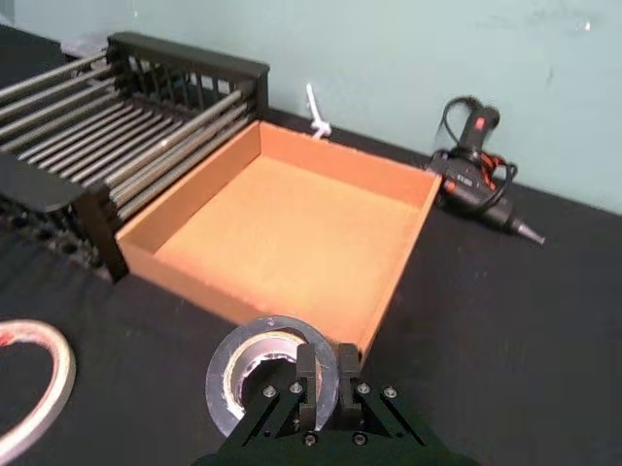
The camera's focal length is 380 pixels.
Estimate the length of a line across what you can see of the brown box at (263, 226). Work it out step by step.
Real size ≈ 20.1 cm
Edge pixels: (161, 195), (403, 269)
Size in pixels = √((403 − 161)² + (269 − 195)²) = 253 px
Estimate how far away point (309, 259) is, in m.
0.322
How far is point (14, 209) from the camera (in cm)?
32.2
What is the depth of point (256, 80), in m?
0.379
